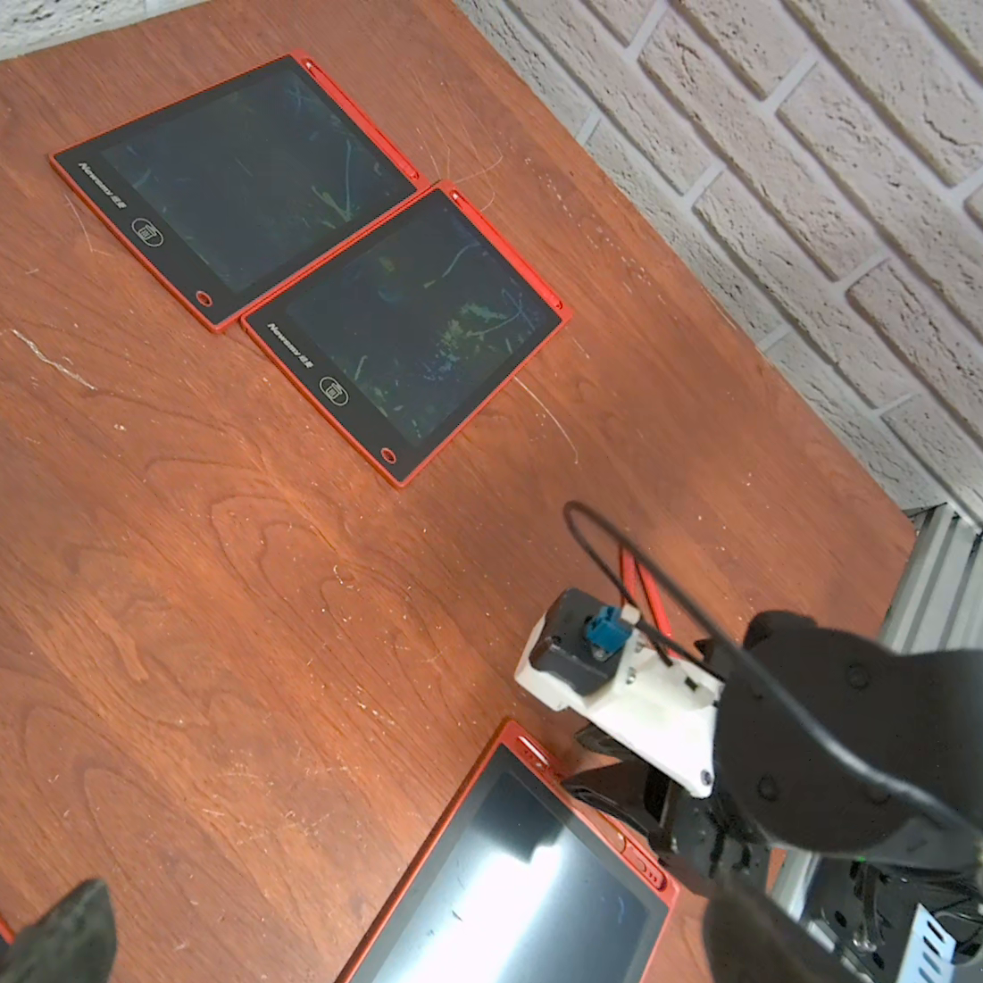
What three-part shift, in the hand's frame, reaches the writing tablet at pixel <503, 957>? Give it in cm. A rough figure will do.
right by 5 centimetres / down by 23 centimetres / forward by 13 centimetres
